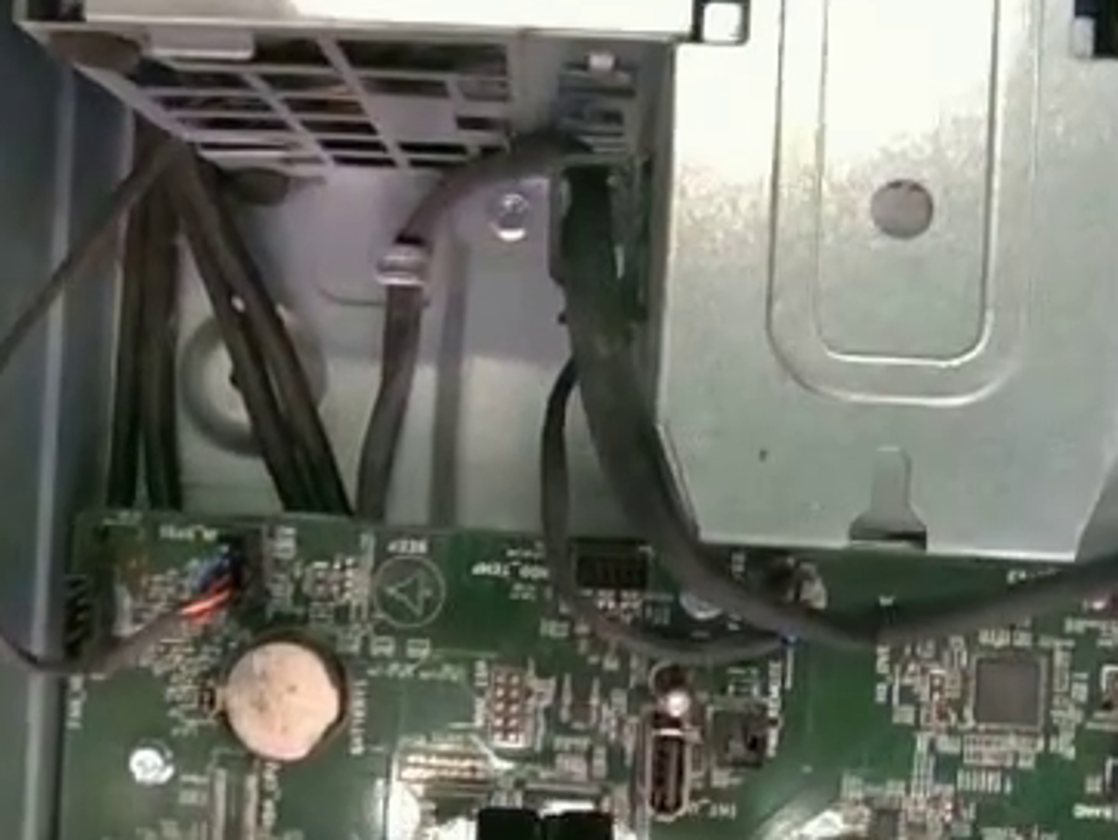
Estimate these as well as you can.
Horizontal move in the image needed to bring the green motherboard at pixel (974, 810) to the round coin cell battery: left.
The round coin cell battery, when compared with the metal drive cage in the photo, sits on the left.
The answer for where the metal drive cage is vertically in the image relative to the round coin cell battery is up.
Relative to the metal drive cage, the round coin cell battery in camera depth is farther.
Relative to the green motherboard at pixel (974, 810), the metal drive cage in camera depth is closer.
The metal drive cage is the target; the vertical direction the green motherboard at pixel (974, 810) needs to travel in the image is up.
